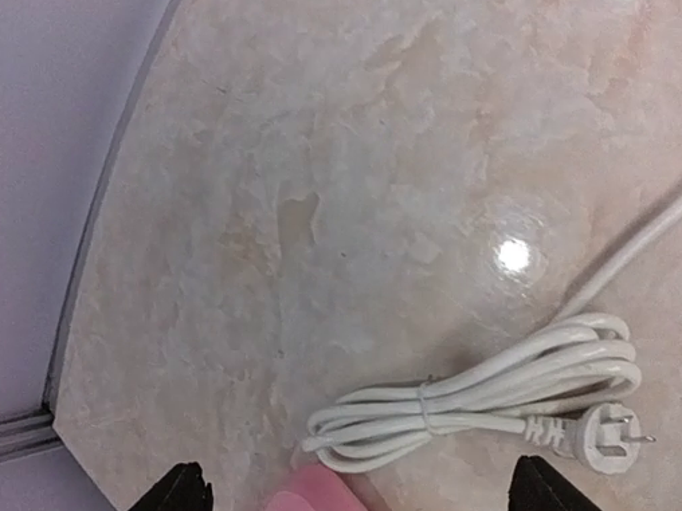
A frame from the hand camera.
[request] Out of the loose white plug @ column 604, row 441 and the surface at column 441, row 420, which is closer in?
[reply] The loose white plug @ column 604, row 441 is the nearer one.
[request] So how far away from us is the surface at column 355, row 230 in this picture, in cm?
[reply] The depth is 26.3 cm.
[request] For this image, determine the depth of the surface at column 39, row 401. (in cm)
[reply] The depth is 45.9 cm.
